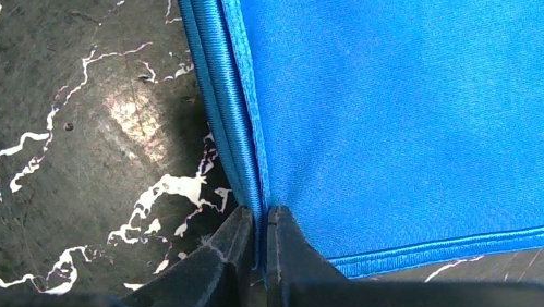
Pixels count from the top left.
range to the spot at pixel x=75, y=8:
14 centimetres
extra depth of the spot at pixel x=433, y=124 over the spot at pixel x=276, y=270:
6 centimetres
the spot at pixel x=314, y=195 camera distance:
15 centimetres
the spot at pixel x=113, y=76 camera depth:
14 centimetres
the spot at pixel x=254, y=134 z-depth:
14 centimetres
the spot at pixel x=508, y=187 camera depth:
15 centimetres
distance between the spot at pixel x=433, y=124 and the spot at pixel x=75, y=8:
11 centimetres
